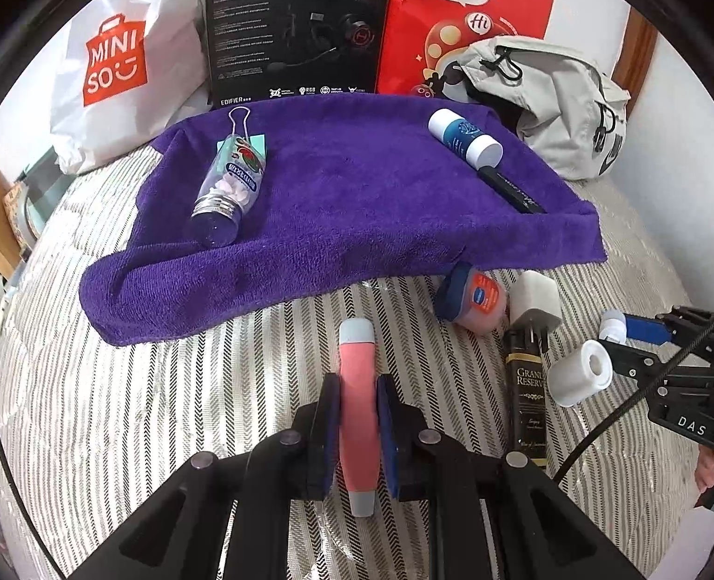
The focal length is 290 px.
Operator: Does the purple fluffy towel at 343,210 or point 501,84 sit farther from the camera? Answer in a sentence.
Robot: The more distant is point 501,84.
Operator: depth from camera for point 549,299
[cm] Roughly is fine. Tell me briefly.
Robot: Maybe 14cm.
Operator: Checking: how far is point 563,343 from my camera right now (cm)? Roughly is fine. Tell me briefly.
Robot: Approximately 15cm.
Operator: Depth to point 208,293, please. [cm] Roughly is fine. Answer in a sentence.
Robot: The camera is 12cm from point 208,293.
